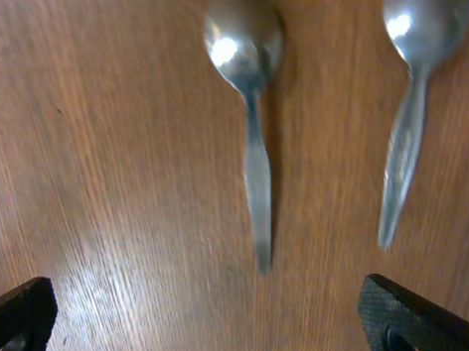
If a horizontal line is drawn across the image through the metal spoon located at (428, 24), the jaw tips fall below it.
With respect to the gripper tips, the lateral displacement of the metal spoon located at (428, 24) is 8.1 cm right.
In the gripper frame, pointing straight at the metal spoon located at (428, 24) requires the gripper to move up.
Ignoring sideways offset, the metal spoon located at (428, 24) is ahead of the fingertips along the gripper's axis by 6.0 cm.
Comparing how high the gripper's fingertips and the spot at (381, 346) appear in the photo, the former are higher.
